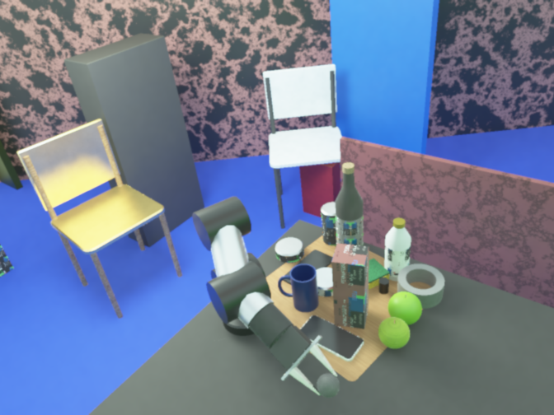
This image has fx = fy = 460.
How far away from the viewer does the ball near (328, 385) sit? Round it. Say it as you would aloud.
Eighty-five centimetres

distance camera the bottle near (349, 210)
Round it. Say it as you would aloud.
One hundred twenty-three centimetres

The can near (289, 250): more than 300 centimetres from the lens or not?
No

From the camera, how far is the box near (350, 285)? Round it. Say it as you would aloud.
One hundred five centimetres

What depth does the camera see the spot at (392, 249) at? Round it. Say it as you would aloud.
One hundred nineteen centimetres

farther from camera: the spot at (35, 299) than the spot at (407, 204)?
Yes

